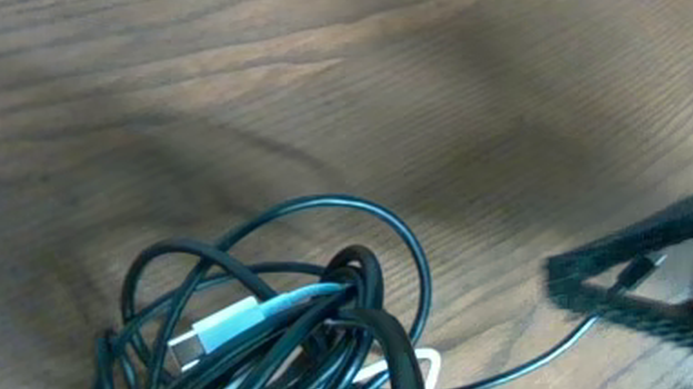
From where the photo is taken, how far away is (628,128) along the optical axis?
1.328ft

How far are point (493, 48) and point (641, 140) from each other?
127mm

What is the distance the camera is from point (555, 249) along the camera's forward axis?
1.164 feet

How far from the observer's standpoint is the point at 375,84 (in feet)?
1.162

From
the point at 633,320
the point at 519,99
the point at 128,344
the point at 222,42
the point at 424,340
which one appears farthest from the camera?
the point at 519,99

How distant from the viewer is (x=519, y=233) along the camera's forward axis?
35.1cm

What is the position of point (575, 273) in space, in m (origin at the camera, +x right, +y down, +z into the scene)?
(0.085, 0.029, 0.209)

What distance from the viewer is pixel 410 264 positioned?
1.063 feet

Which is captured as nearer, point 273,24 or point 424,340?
point 424,340

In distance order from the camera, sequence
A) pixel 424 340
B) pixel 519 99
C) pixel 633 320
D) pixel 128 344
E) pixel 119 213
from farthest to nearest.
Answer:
pixel 519 99
pixel 424 340
pixel 119 213
pixel 128 344
pixel 633 320

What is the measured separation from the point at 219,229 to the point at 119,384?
8.3 centimetres

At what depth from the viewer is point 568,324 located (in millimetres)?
341

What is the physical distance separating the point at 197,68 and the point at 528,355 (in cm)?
24.2

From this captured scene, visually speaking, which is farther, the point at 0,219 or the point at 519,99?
the point at 519,99

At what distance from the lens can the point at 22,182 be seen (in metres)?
0.283

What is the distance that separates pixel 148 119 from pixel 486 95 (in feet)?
0.662

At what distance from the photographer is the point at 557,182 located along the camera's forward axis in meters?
0.371

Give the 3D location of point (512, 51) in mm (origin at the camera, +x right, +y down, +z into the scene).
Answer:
(112, -96, 394)

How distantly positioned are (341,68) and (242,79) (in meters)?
0.058

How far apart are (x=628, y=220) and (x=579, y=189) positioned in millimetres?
42

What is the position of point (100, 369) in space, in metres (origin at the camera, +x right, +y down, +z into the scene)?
(-0.103, 0.075, 0.256)

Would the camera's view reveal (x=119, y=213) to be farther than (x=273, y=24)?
No

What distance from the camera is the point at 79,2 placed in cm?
31.8
